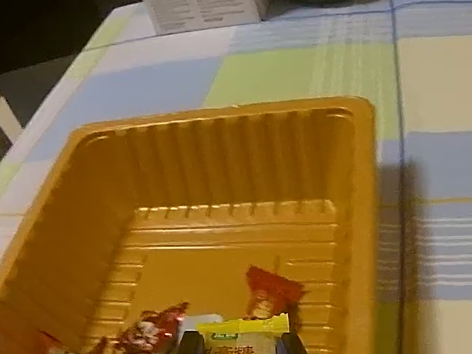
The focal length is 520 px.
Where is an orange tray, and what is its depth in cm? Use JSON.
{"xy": [149, 214], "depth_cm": 38.6}
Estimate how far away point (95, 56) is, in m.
0.62
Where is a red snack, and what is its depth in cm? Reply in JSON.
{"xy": [274, 292], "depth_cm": 29.0}
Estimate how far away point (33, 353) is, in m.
0.28
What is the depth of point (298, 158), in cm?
33.9
